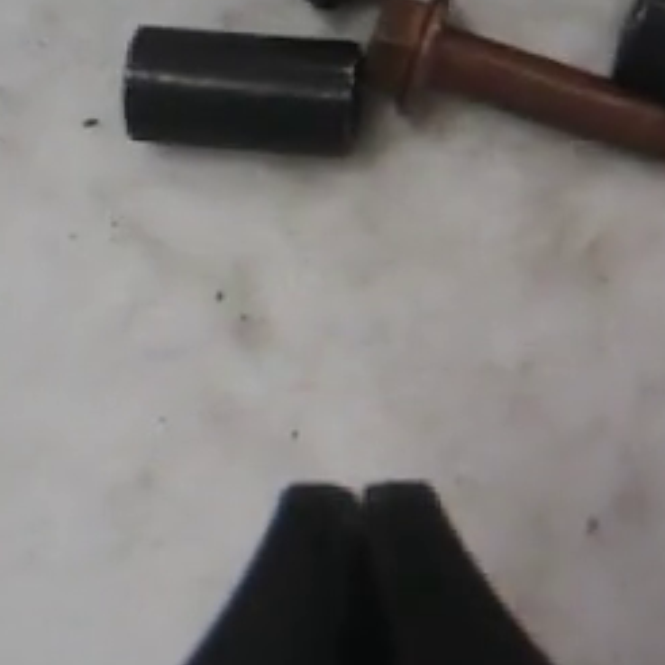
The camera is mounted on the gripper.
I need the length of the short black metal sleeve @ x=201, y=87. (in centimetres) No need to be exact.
3 cm
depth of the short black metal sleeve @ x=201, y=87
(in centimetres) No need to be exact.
19 cm
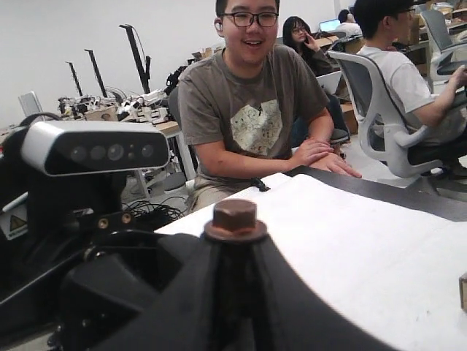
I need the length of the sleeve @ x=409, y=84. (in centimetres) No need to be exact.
19 cm
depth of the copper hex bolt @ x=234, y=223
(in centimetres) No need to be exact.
10 cm
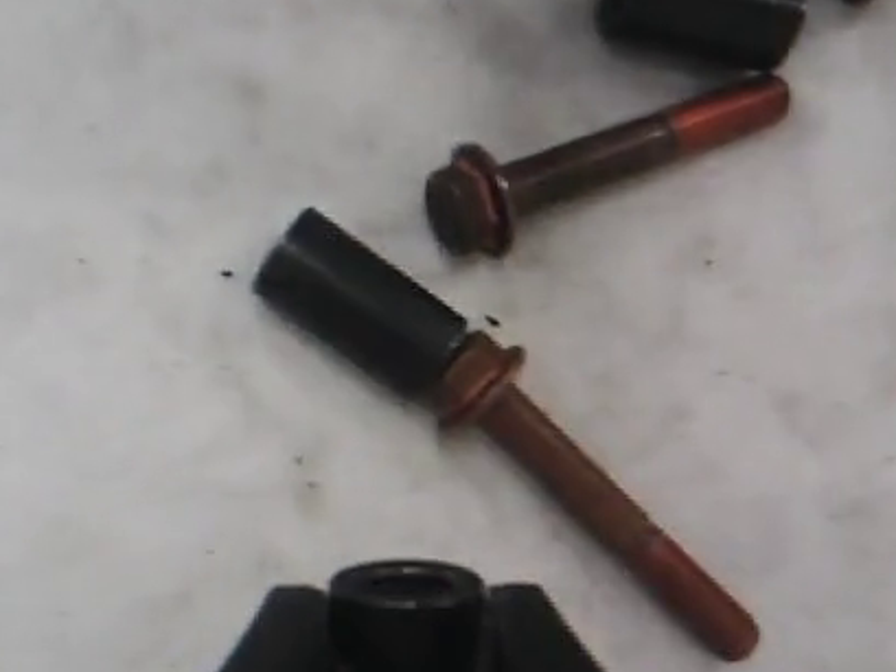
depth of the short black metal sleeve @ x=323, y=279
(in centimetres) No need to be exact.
18 cm
